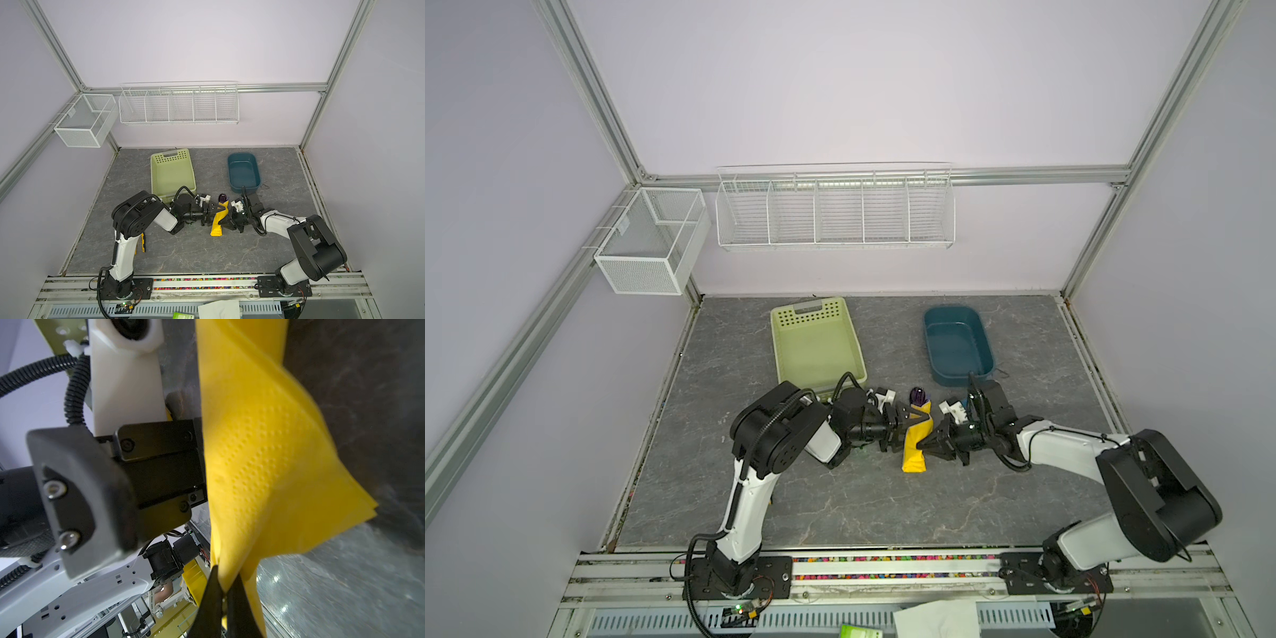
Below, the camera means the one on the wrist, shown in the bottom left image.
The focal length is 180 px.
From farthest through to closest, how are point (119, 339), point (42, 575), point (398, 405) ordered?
point (42, 575) > point (119, 339) > point (398, 405)

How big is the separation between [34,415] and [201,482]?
0.674 meters

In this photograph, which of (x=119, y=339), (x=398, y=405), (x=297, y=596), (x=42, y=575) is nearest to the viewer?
(x=398, y=405)

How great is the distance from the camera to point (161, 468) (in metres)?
0.124

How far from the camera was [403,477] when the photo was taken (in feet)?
0.178

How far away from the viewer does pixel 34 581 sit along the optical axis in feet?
0.698

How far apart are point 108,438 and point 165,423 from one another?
0.116 feet

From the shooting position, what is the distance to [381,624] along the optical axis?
0.293 feet

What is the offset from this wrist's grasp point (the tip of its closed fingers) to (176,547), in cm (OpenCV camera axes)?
(-9.4, 11.5, 36.9)

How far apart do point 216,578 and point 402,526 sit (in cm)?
7.4

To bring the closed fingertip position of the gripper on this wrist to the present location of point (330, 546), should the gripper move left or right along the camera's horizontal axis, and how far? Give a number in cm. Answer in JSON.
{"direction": "right", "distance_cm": 6.0}

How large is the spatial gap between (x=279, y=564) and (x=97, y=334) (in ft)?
0.649

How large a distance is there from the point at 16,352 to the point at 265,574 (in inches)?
30.94

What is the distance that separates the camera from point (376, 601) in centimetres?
8.6

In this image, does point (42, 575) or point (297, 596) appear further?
point (42, 575)

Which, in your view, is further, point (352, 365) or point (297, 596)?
point (297, 596)

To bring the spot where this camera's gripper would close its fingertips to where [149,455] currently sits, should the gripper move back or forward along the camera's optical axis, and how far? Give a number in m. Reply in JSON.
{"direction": "forward", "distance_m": 0.020}

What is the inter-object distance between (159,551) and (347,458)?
1.455 feet

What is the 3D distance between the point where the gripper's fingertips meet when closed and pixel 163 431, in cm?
8.9

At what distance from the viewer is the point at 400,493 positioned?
5.7 cm

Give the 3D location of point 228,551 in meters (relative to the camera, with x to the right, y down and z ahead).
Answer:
(0.007, 0.029, 0.078)

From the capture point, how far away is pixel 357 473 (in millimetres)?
66

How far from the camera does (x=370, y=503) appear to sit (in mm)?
66

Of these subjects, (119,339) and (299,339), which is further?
(119,339)

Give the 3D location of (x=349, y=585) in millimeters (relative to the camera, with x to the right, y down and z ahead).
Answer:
(76, 55, 96)

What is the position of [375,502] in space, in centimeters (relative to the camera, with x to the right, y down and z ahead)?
(6.3, 0.9, 6.5)

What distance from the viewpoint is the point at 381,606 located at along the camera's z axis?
0.276 feet
